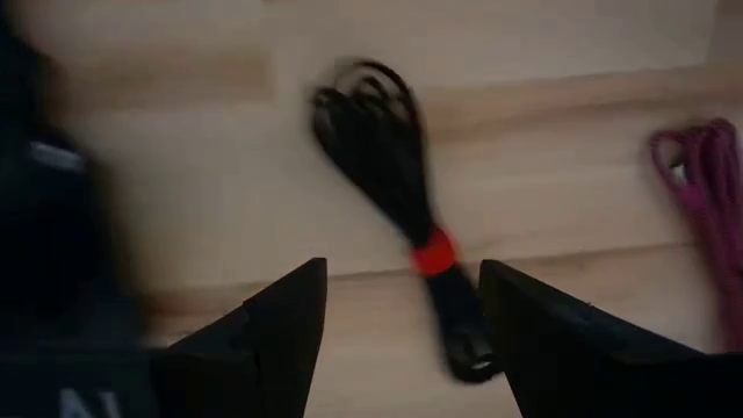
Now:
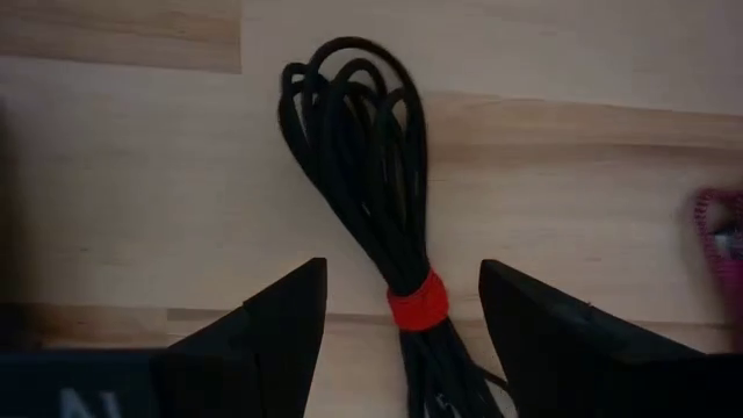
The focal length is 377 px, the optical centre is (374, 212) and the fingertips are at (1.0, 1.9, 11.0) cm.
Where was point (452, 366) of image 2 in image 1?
[463, 305]
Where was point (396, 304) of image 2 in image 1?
[416, 255]
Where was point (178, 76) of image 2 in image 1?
[222, 107]
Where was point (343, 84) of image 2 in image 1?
[355, 96]
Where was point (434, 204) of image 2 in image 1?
[440, 173]
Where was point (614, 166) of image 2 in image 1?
[579, 124]
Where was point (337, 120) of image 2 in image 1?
[355, 125]
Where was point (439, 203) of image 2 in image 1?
[444, 172]
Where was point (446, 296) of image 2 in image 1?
[452, 246]
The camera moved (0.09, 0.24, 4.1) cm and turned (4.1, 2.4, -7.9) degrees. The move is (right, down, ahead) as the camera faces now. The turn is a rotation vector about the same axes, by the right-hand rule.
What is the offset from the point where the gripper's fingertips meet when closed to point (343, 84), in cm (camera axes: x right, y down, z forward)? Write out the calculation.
Same point in image 1: (355, 96)
Lens distortion: small
Without the rotation = (355, 96) rotated by (-4.1, -2.4, 7.9) degrees = (354, 122)
Parallax in y = 122 - 84 = 38 px
Pixels from centre = 122 - 212 = -90 px
Depth = (focal length · move down - pixels from centre · move ahead) / parallax = (377 · 0.24 - (-90) · 4.1) / 38 = (90.48 - (-369)) / 38 = 459.48 / 38 = 12.1 cm
Right of the camera = (x - centre x) · depth / focal length = (343 - 374) · 12.1 / 377 = -1.0 cm
Down from the camera = (y - centre y) · depth / focal length = (84 - 212) · 12.1 / 377 = -4.1 cm
Offset = (right, down, depth) - fingertips = (-1.0, -4.1, 12.1) - (1.0, 1.9, 11.0) = (-2.0, -6.0, 1.1) cm
Between the fingers? no
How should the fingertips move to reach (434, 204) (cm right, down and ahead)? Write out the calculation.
Same point in image 1: (440, 173)
Lens distortion: small
Without the rotation = (440, 173) rotated by (-4.1, -2.4, 7.9) degrees = (426, 208)
Parallax in x = 426 - 434 = -8 px, too small to triangulate
Depth ≈ 15.4 cm
Right of the camera = (x - centre x) · depth / focal length = (434 - 374) · 15.4 / 377 = 2.5 cm
Down from the camera = (y - centre y) · depth / focal length = (204 - 212) · 15.4 / 377 = -0.3 cm
Offset = (right, down, depth) - fingertips = (2.5, -0.3, 15.4) - (1.0, 1.9, 11.0) = (1.5, -2.2, 4.4) cm
Between the fingers? no
